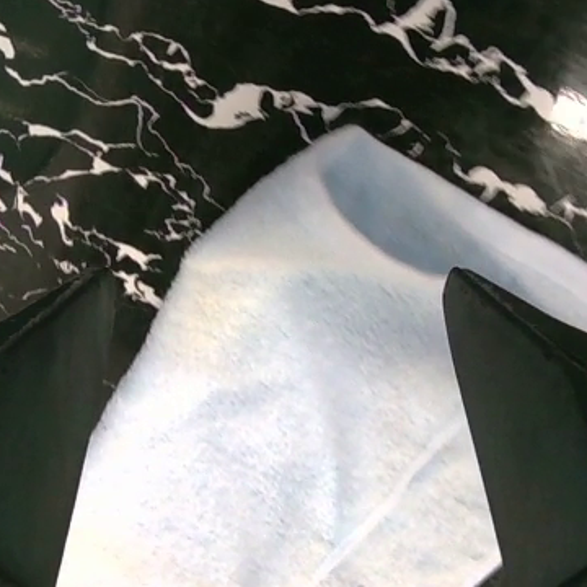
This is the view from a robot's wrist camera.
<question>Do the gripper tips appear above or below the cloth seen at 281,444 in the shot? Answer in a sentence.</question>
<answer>In the shot, the gripper tips are above the cloth seen at 281,444.</answer>
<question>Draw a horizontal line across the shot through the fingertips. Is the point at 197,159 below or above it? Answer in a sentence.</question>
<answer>In the shot, the point at 197,159 is above the fingertips.</answer>
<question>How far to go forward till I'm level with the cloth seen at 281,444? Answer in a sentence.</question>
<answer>The forward offset of the cloth seen at 281,444 from the gripper's fingertips along the approach axis is 2.4 cm.</answer>
